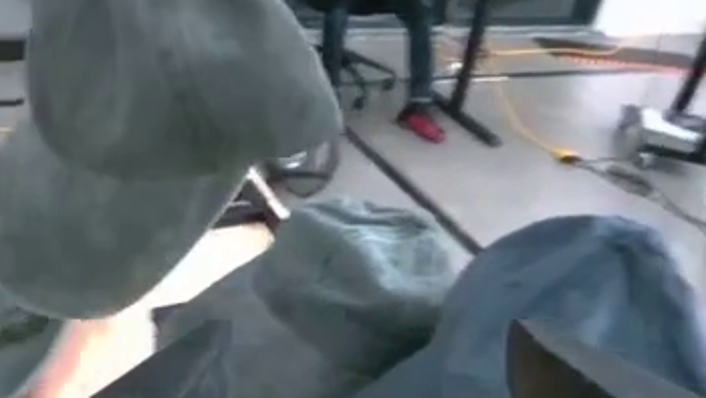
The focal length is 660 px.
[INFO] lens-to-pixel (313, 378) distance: 0.40 meters.
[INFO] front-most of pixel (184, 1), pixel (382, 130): Pixel (184, 1).
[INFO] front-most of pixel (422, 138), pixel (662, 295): Pixel (662, 295).
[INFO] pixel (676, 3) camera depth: 4.37 meters.
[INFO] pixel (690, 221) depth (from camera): 2.93 meters.
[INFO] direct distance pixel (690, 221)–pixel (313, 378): 2.94 meters.
